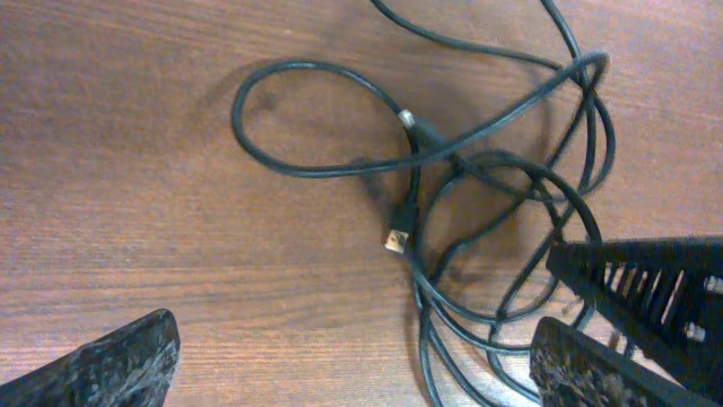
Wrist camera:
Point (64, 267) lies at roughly eight inches from the camera.
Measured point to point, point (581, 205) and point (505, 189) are two inches apart.
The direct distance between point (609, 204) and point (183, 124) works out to thirteen inches.
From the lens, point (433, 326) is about nine inches away.
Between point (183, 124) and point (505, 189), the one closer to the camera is point (183, 124).
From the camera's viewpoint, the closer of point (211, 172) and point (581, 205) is point (211, 172).
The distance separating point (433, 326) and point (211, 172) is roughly seven inches.
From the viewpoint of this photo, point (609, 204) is twelve inches away.
